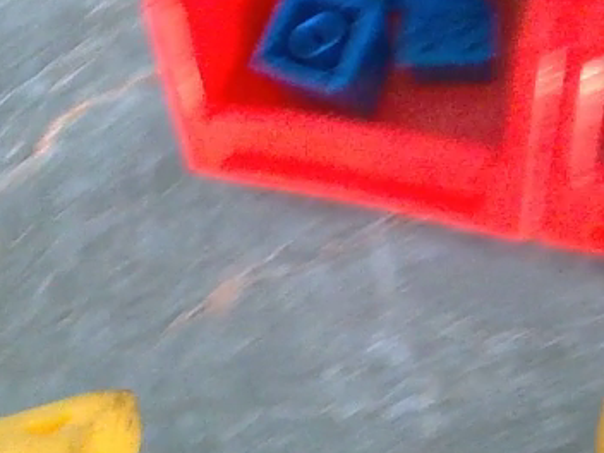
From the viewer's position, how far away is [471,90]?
0.770 ft

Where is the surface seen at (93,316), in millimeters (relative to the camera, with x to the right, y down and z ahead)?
(-82, 35, 278)

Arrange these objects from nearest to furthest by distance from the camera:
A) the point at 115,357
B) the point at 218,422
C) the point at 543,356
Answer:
the point at 543,356 → the point at 218,422 → the point at 115,357

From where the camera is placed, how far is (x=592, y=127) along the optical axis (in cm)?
16.4

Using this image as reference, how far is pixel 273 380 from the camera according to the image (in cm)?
24.6

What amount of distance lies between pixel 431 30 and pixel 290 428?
0.146 metres

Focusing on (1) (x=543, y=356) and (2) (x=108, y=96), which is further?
(2) (x=108, y=96)

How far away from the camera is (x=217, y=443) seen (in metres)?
0.249

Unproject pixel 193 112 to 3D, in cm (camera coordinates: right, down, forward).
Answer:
(-3.5, -3.7, 22.1)

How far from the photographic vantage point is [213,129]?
0.733 ft

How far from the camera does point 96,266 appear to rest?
11.10 inches

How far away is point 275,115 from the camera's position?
215 millimetres

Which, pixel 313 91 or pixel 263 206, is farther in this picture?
pixel 263 206

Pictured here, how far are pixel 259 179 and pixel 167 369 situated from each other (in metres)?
0.084

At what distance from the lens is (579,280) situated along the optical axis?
0.215 metres

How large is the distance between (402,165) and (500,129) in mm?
49

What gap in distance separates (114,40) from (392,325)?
7.00 inches

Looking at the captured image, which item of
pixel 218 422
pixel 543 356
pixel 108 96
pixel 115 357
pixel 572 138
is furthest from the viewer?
pixel 108 96

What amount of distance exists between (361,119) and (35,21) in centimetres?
17.9

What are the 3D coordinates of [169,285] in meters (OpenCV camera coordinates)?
(-0.051, 0.022, 0.268)

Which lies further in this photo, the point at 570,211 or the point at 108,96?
the point at 108,96

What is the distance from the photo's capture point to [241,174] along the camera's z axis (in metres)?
0.230

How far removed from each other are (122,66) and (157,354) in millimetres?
125
